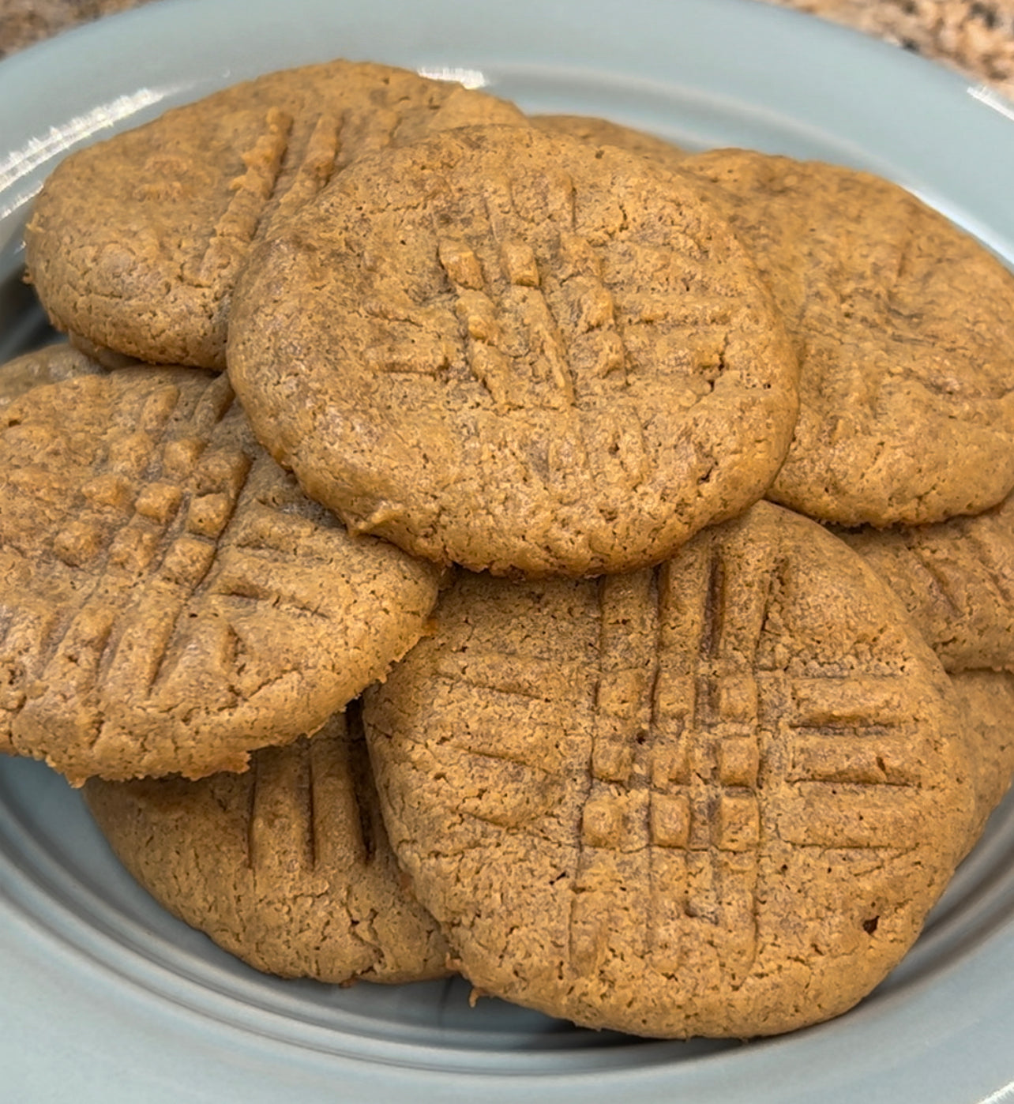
Q: Need depth of the round cookie near x=677, y=782 from the camera. I need it in inches. Reply in plain English.
A: Maybe 8.1 inches.
Q: What depth does the camera see the spot at x=457, y=665 at (inches)? Reply in plain English.
A: About 8.3 inches from the camera.
Q: I'd like to know the distance between the round cookie near x=677, y=782 and the spot at x=635, y=770. I need it in inches. Reply in plain English.
A: ~0.2 inches
Q: Would the spot at x=635, y=770 be more than 4 inches from the camera in this shot? Return a boolean.
A: true
Q: What's the depth to the spot at x=511, y=448 (inches)? Reply in plain English.
A: Close to 7.9 inches.
Q: Give me the depth of the spot at x=129, y=302. I need it in inches. Reply in plain English.
A: Approximately 8.6 inches.
